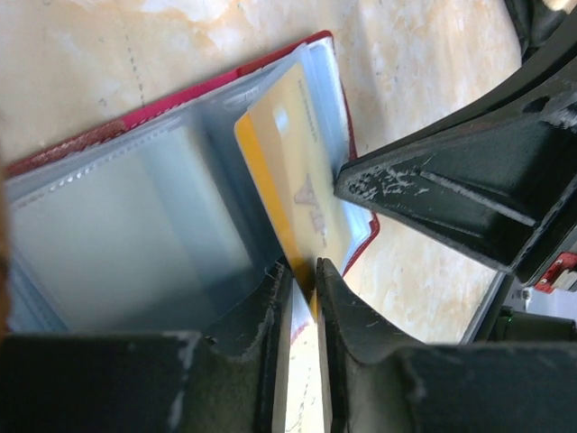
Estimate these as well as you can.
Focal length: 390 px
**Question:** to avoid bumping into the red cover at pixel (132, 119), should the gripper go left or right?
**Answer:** Right.

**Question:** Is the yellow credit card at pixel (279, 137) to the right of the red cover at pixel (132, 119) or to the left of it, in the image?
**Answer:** Right.

